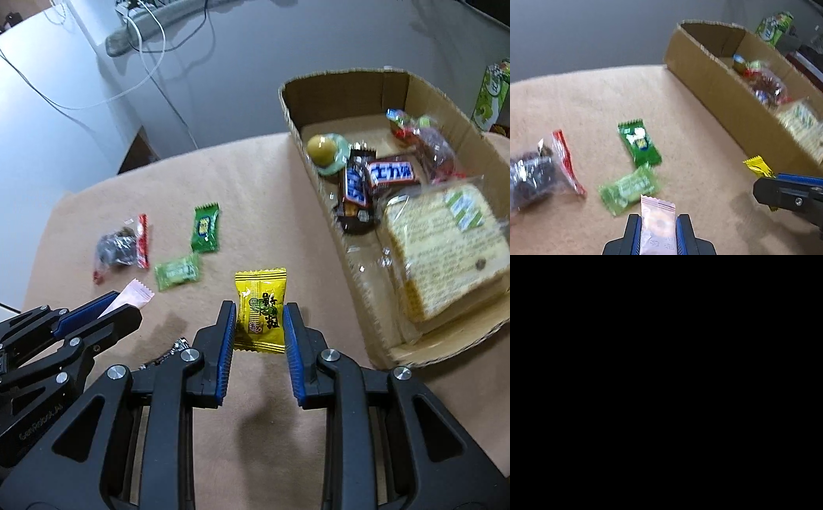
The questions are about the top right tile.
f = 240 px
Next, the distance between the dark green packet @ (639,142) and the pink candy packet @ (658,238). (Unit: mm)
~109 mm.
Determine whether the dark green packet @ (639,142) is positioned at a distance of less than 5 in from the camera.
No.
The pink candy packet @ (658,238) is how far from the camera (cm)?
~10.5 cm.
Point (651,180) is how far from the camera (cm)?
~18.5 cm.
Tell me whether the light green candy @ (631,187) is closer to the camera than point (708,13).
Yes.
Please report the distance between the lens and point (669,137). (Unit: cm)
~22.7 cm.
